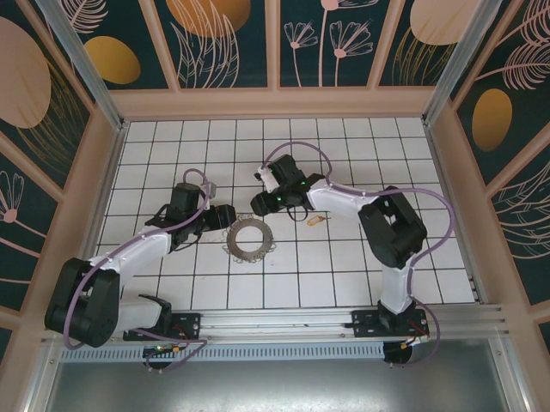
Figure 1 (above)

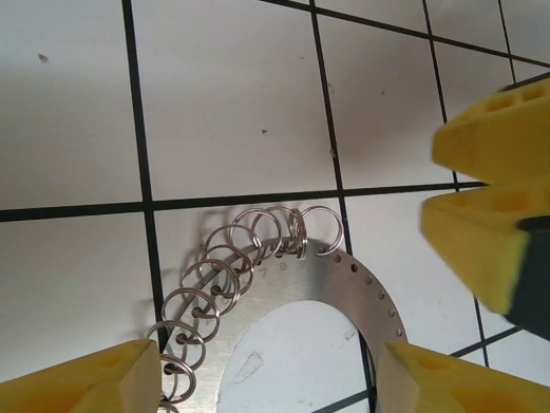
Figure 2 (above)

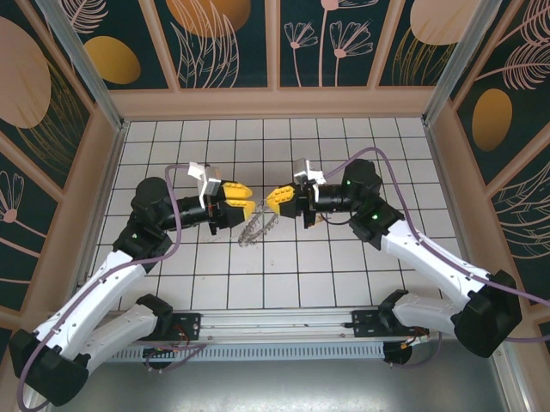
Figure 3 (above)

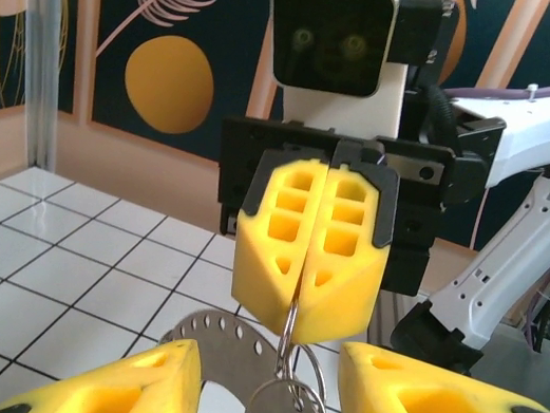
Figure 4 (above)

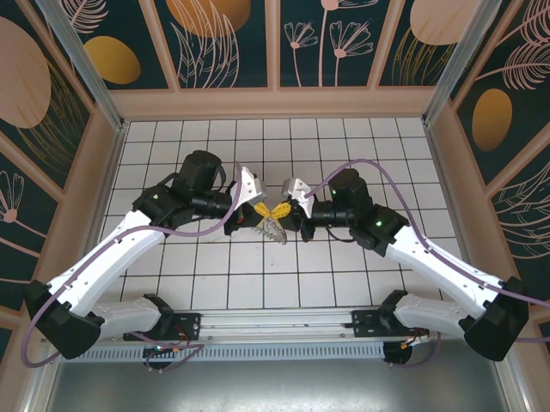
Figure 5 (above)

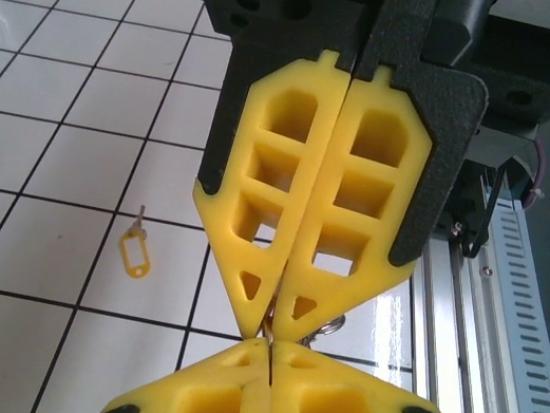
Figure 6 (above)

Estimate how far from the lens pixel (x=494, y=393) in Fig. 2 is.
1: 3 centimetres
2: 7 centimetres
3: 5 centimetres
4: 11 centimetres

2

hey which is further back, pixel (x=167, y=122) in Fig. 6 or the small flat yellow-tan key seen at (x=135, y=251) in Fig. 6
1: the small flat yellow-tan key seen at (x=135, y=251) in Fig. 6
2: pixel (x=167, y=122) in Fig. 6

2

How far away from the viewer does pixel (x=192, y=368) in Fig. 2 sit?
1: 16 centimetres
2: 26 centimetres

1

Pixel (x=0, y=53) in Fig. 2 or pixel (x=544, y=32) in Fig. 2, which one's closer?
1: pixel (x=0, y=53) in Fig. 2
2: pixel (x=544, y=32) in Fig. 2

1

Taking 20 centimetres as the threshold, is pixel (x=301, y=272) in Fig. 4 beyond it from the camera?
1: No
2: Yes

1

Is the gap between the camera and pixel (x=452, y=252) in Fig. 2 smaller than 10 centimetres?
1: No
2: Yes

1

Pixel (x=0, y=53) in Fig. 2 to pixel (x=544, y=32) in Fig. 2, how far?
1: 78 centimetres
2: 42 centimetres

2

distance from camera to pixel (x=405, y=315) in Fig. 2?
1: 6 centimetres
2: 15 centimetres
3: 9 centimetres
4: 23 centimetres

4

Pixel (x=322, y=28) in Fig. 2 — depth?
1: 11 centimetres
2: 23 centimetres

2

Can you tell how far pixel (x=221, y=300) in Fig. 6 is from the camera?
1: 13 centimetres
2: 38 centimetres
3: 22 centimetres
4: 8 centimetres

2

